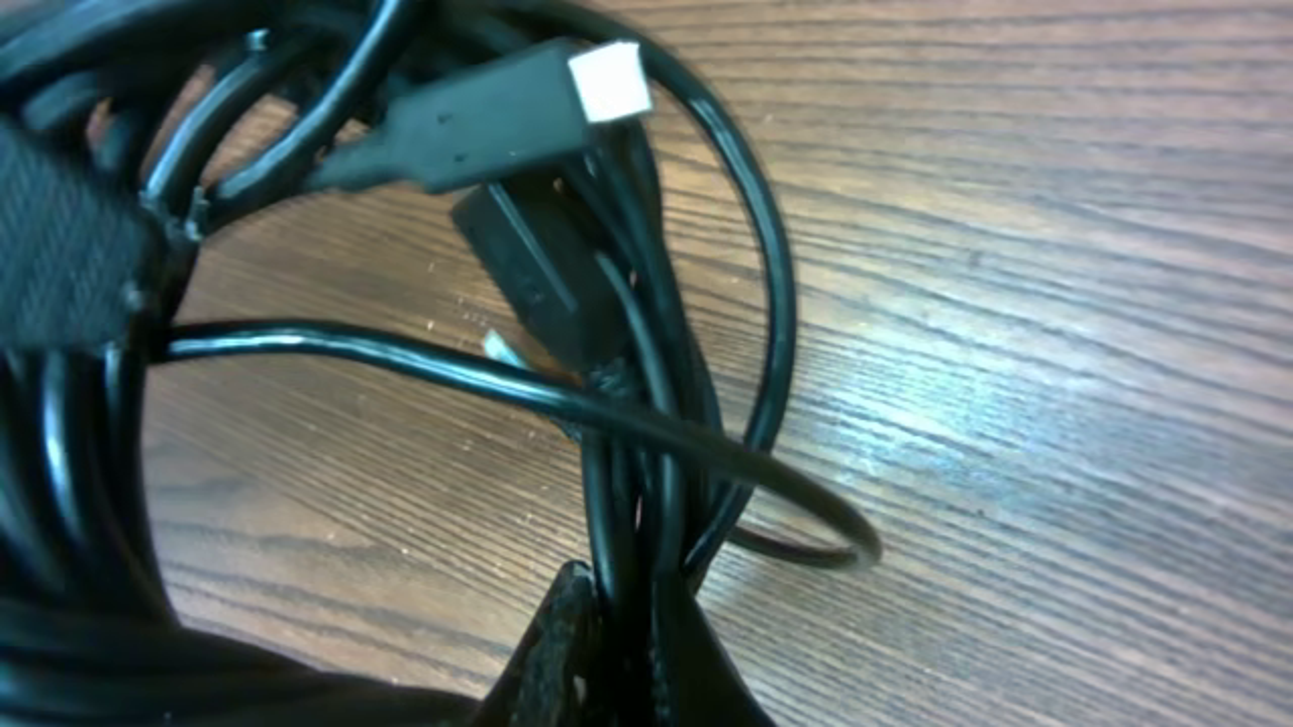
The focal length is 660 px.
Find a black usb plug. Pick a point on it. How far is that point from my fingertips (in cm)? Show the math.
Where the fingertips would meet: at (639, 600), depth ≈ 9.5 cm
Black usb plug: at (500, 120), depth ≈ 8.5 cm
Forward = object depth − fingertip depth = 8.5 − 9.5 = -1.0 cm
Right of the fingertips ≈ -1.8 cm
Down from the fingertips ≈ -6.6 cm
Distance = √(forward² + right² + down²) = √((-1.0)² + (-1.8)² + (-6.6)²) = 6.9 cm
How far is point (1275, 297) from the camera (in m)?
0.162
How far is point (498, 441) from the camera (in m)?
0.223
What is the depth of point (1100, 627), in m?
0.159
